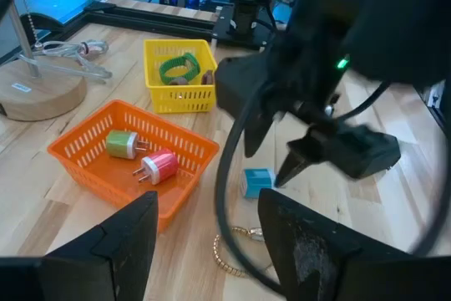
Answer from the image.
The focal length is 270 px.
Input: How far in front of the end effector tip, along its axis, is the yellow bin at (191, 97)?
A: 50.5 cm
B: 31.1 cm
C: 19.2 cm
Output: B
Input: gripper to the red charger: go left or go right?
A: left
B: right
Output: A
Input: In order to align with the small orange bin at (177, 138), should the arm translate left or right?
A: left
B: right
Output: A
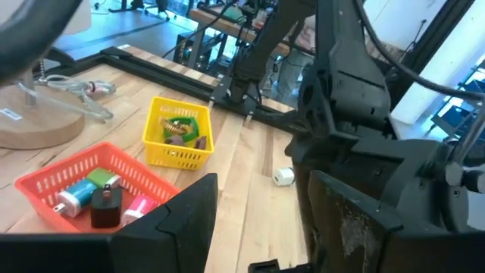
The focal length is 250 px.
Input: How far in front of the end effector tip, along its axis, is the pink charger?
A: 16.7 cm
B: 9.2 cm
Output: A
Input: gripper to the yellow bin at (164, 155): go left or go right?
A: left
B: right
Output: A
Input: In order to align with the orange bin at (46, 182), should the arm translate left or right?
A: right
B: left
Output: B
